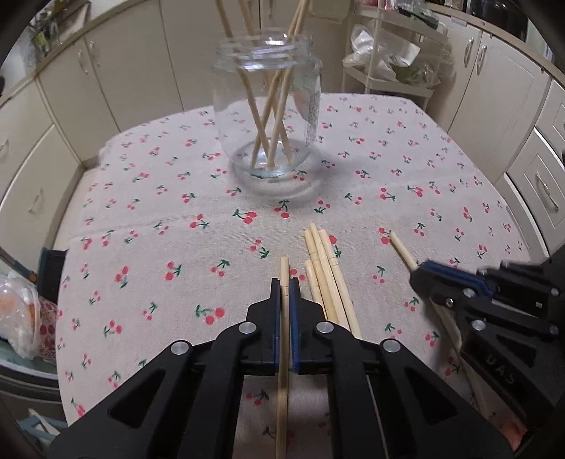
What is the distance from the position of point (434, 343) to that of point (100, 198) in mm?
334

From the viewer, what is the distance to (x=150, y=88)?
0.674 m

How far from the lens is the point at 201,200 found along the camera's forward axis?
0.175 m

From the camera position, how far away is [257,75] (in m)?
0.108

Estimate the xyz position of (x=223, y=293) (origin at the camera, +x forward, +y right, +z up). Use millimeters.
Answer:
(133, -37, -41)

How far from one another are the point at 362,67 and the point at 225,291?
2.803 feet

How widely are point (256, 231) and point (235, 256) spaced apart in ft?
0.079

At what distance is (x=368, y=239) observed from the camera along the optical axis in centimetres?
15.3

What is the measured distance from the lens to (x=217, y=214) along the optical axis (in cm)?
16.7

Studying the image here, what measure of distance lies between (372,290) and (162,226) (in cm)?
16.6

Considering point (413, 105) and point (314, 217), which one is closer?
point (314, 217)

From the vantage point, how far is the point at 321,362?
2.60 inches

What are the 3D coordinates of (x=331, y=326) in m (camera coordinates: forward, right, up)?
(0.079, 0.020, -0.039)

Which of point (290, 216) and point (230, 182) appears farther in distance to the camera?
point (230, 182)

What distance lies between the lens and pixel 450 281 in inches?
3.87

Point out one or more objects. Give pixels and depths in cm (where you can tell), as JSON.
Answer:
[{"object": "glass jar", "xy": [268, 106]}, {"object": "wire rack", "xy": [373, 52]}, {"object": "cherry-print tablecloth", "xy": [141, 247], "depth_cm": 14.9}]

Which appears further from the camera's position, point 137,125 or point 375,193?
point 137,125

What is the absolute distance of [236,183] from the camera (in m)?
0.185
